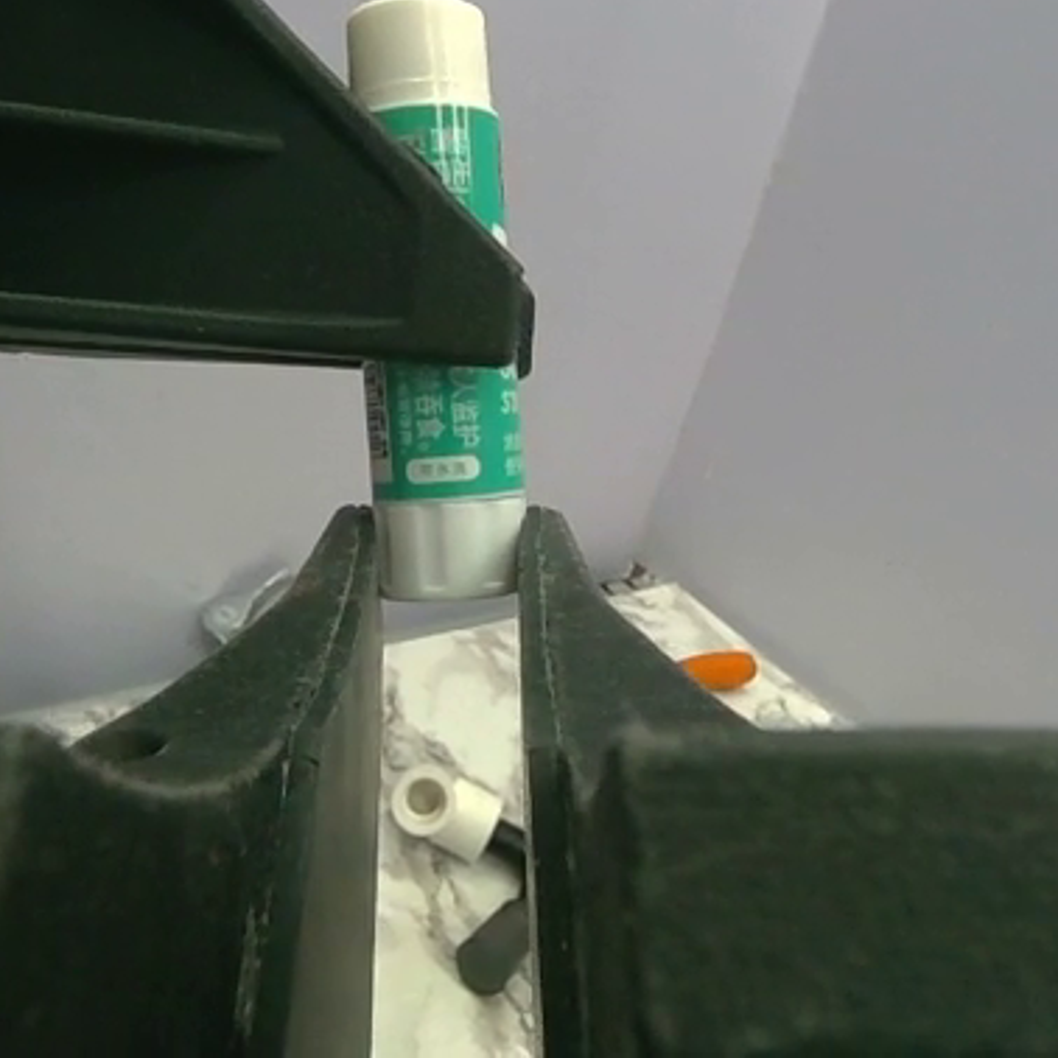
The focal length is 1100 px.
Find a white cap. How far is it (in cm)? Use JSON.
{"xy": [421, 37], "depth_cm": 13.6}
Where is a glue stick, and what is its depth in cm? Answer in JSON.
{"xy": [446, 426], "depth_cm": 13.3}
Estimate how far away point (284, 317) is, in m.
0.126
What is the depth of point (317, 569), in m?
0.118
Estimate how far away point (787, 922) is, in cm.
2.9
